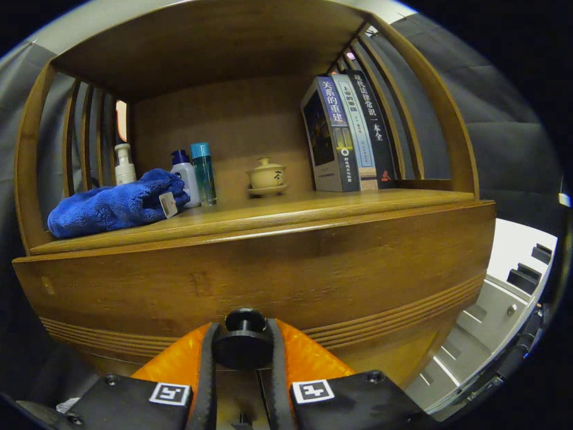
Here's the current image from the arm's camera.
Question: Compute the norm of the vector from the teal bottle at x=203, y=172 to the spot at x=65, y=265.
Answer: 361 mm

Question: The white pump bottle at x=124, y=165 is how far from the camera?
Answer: 390 mm

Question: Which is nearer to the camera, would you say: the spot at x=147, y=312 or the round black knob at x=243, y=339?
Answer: the round black knob at x=243, y=339

